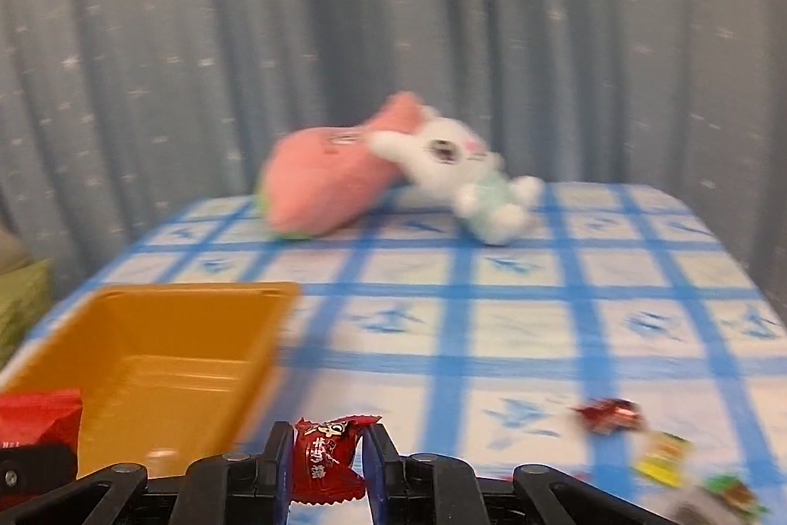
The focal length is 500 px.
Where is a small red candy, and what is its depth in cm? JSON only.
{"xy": [603, 415], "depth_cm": 29.6}
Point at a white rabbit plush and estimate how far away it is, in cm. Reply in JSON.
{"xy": [442, 158], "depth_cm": 50.3}
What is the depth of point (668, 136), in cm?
65.0
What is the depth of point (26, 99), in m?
0.930
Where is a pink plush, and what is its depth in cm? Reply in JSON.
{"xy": [323, 176], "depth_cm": 56.6}
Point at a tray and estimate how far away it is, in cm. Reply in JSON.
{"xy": [170, 367], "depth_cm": 44.4}
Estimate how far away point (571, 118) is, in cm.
64.3
